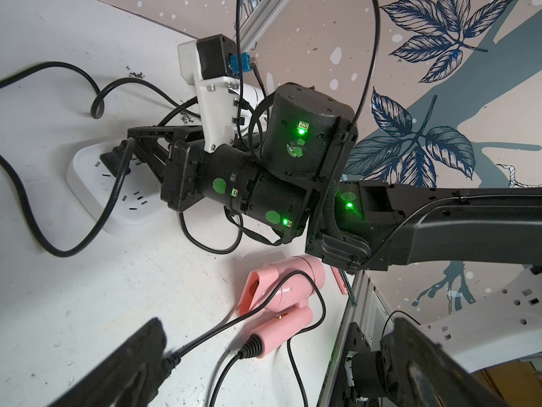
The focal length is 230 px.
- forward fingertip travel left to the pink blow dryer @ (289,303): 174 mm
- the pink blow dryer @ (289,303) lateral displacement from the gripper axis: 20 mm to the right
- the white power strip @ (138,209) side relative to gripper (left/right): left
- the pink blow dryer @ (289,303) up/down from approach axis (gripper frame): 193 mm down
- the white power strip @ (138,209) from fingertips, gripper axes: 149 mm to the left, 34 mm down, 155 mm forward
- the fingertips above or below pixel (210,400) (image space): above
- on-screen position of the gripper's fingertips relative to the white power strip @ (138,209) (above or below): below
